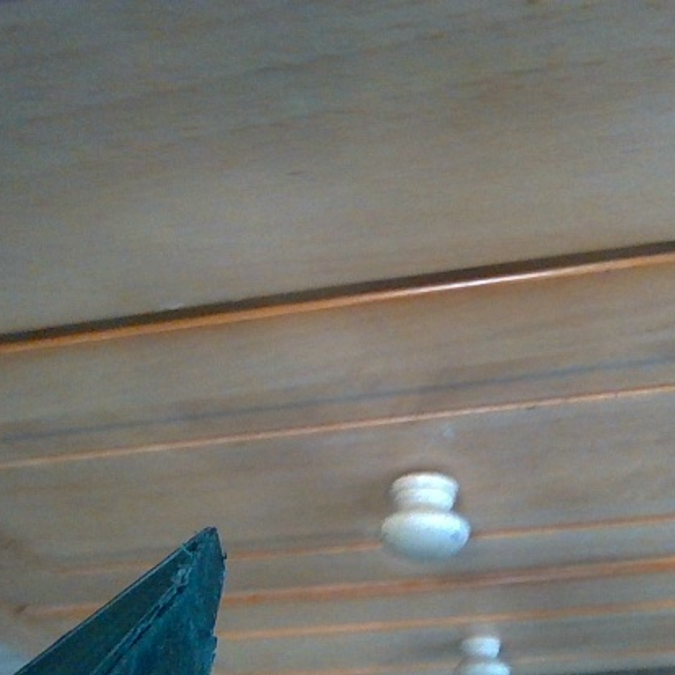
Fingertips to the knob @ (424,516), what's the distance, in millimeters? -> Estimated at 73 mm.
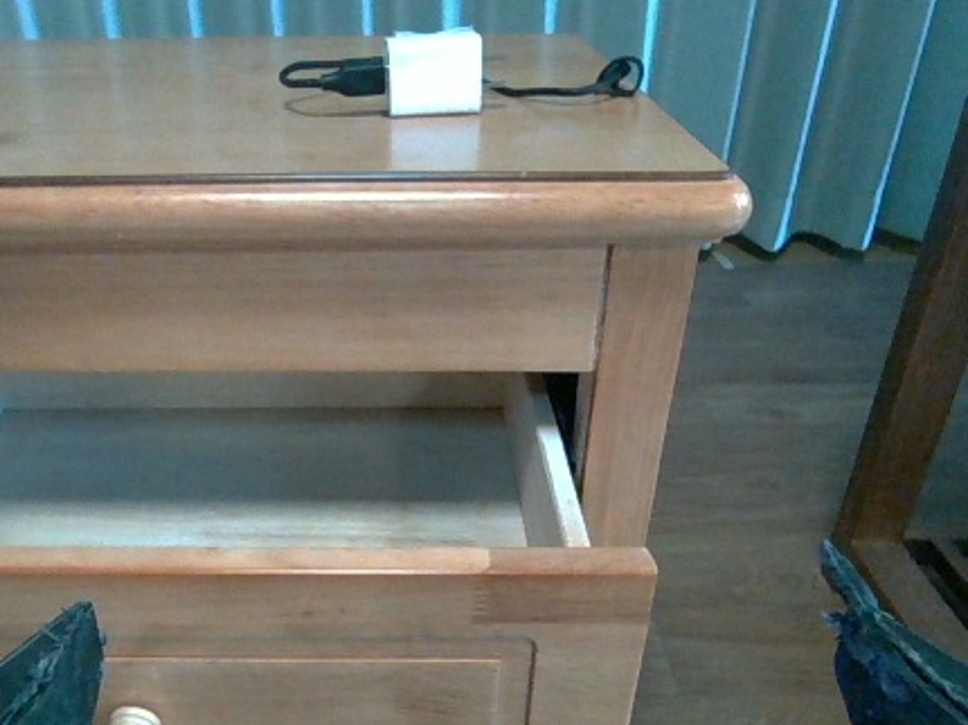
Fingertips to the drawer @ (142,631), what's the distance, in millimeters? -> Estimated at 242 mm.
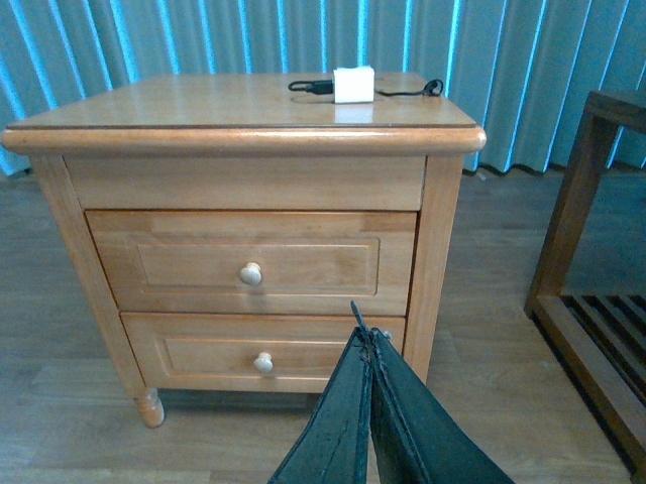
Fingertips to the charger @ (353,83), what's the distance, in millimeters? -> Estimated at 428 mm.
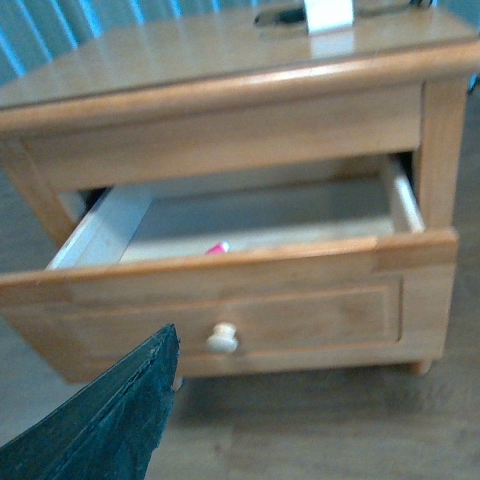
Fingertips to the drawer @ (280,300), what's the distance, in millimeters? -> Estimated at 220 mm.
